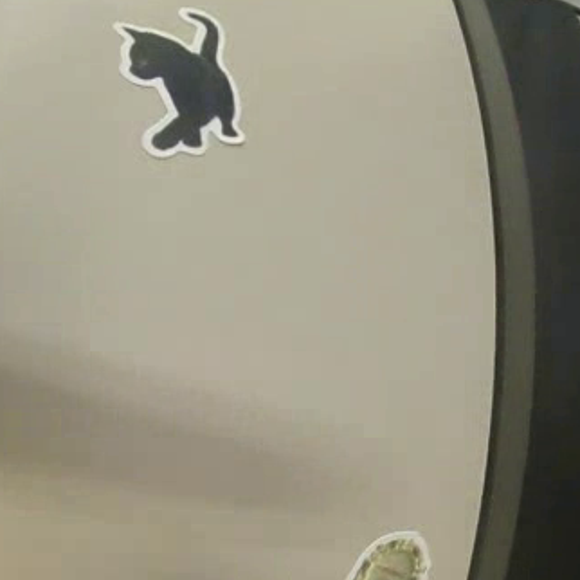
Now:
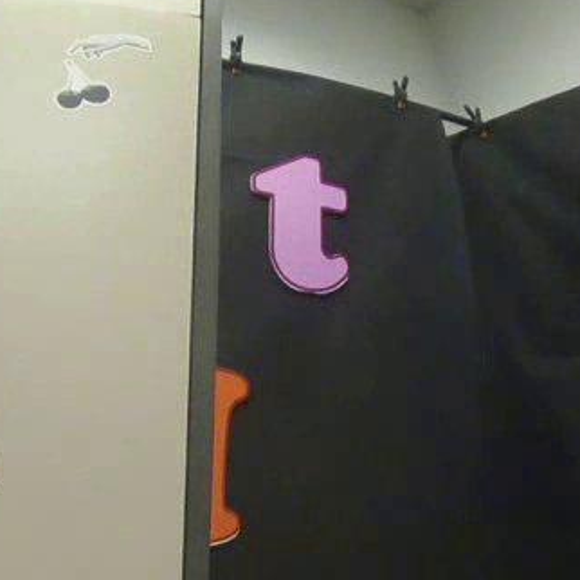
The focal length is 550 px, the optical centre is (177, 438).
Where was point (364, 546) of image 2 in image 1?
[566, 444]
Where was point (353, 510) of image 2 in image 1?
[557, 398]
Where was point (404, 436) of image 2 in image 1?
out of view
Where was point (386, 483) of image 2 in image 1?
out of view
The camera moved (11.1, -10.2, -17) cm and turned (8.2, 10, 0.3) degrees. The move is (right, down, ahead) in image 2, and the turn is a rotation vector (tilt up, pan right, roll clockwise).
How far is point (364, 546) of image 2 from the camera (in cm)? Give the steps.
Same point in image 1: (566, 444)
Lens distortion: too large to triangulate
Estimated depth ≈ 83.0 cm
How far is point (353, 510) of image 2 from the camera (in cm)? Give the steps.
Same point in image 1: (557, 398)
Lens distortion: too large to triangulate
Estimated depth ≈ 82.7 cm
